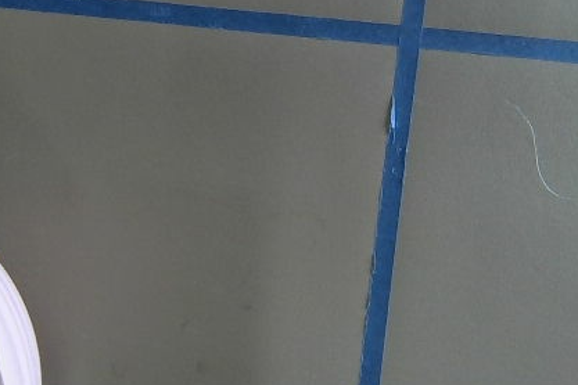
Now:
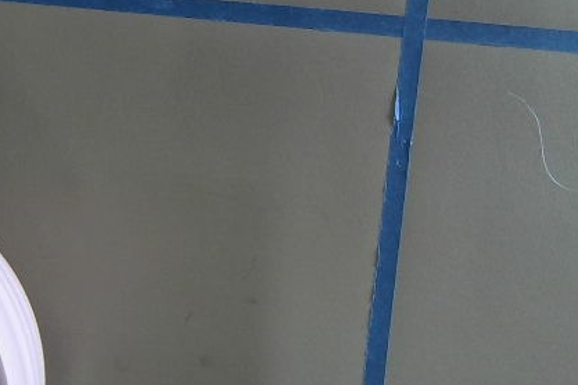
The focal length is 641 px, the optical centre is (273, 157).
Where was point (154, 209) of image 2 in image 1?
[151, 216]
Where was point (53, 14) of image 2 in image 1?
[51, 21]
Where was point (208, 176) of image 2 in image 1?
[205, 183]
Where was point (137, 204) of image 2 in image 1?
[134, 210]
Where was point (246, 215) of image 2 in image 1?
[242, 222]
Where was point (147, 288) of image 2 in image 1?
[144, 295]
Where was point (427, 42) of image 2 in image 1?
[423, 51]
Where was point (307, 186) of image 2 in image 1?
[303, 193]
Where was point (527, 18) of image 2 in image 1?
[522, 28]
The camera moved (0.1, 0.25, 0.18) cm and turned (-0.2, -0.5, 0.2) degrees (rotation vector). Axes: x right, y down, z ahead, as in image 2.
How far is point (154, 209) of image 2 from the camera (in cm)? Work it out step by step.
Same point in image 1: (151, 216)
Lens distortion: small
With the camera's turn undone = (151, 216) rotated by (0.2, 0.5, -0.2) degrees = (157, 214)
Disparity in y = 214 − 209 = 5 px, too small to triangulate
Depth by eye ≈ 31.6 cm
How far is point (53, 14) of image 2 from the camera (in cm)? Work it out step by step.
Same point in image 1: (51, 21)
Lens distortion: small
With the camera's turn undone = (51, 21) rotated by (0.2, 0.5, -0.2) degrees = (57, 20)
Disparity in y = 20 − 14 = 6 px, too small to triangulate
Depth by eye ≈ 31.6 cm
